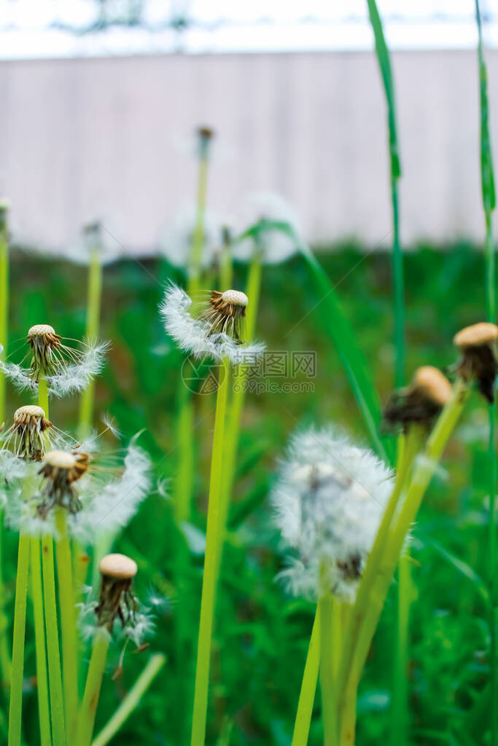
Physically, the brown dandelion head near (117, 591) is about 2.1 centimetres in length.
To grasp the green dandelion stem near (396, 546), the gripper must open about 0.5 centimetres.
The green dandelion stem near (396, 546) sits 24.0 centimetres from the camera.
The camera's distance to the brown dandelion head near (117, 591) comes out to 24.8 centimetres.
